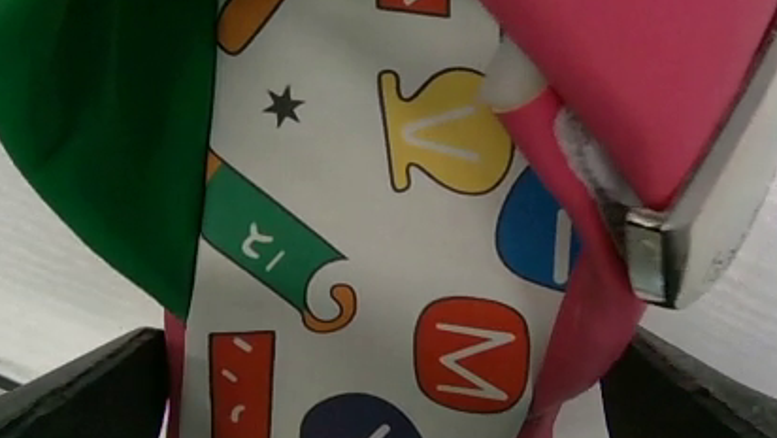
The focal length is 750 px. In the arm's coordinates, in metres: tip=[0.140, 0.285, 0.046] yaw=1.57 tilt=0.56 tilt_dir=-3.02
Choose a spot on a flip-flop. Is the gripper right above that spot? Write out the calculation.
Flip-flop: at (419, 263)
Going straight down, the gripper lands at: (383, 341)
Offset right in the image ≈ 0.009 m
Offset up in the image ≈ 0.022 m
Image right, in the arm's axes = (cos(yaw), sin(yaw)) = (cos(1.57), sin(1.57)) = (0.001, 1.000)
Image up, in the arm's axes = (-sin(yaw), cos(yaw)) = (-1.000, 0.001)
Move = offset right × image right + offset up × image up = 0.009 × (0.001, 1.000) + 0.022 × (-1.000, 0.001) = (-0.022, 0.009) m
Goal = tip + move = (0.140, 0.285) + (-0.022, 0.009) = (0.118, 0.294) m
Distance to move = √((-0.022)² + 0.009²) = 0.024 m
Lined up (within 0.02 m)? 0.024 ≥ 0.02, so no
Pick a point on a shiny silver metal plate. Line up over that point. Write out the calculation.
Shiny silver metal plate: at (679, 248)
Going straight down, the gripper lands at: (383, 341)
Offset right in the image ≈ 0.038 m
Offset up in the image ≈ 0.041 m
Image right, in the arm's axes = (cos(yaw), sin(yaw)) = (cos(1.57), sin(1.57)) = (0.001, 1.000)
Image up, in the arm's axes = (-sin(yaw), cos(yaw)) = (-1.000, 0.001)
Move = offset right × image right + offset up × image up = 0.038 × (0.001, 1.000) + 0.041 × (-1.000, 0.001) = (-0.041, 0.038) m
Goal = tip + move = (0.140, 0.285) + (-0.041, 0.038) = (0.099, 0.323) m
Distance to move = √((-0.041)² + 0.038²) = 0.056 m
Lined up already (within 0.02 m)? 0.056 ≥ 0.02, so no
